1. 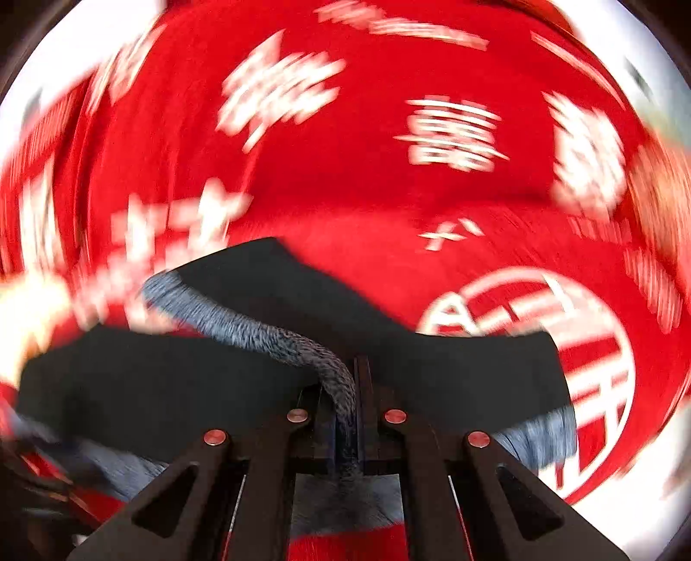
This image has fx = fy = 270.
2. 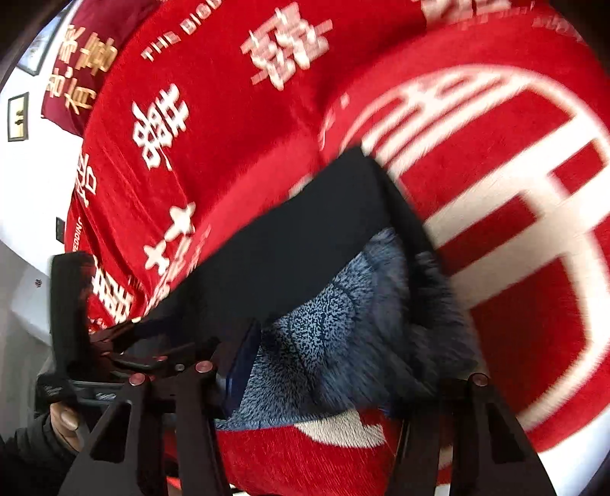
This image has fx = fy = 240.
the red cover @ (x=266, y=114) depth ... 15 inches
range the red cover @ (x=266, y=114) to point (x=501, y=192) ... 17 inches
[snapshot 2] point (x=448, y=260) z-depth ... 4 inches
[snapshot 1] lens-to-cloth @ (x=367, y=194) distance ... 18 inches
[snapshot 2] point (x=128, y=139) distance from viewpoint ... 16 inches
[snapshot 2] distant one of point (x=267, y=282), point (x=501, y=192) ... point (x=267, y=282)
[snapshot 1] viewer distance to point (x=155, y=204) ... 16 inches
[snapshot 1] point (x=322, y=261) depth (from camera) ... 15 inches
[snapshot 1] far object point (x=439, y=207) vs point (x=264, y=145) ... point (x=439, y=207)
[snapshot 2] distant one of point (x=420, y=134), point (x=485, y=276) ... point (x=420, y=134)
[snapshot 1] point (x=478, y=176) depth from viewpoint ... 18 inches
